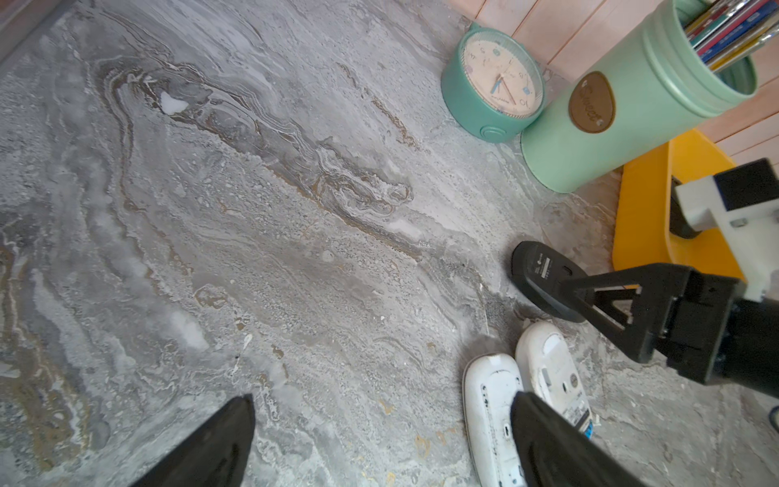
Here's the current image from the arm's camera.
<question>For alignment with the green clock, what lateral step should the arm take, in cm?</question>
<answer>Something like 12.3 cm to the right.</answer>
<question>Check the wrist cam and decide if the hand goes up or down to aim at the green clock.</question>
<answer>Up, as the camera sees it.</answer>
<question>Estimate the distance from the camera to the green clock. Report lengths in cm.</question>
<answer>It's 30.3 cm away.</answer>
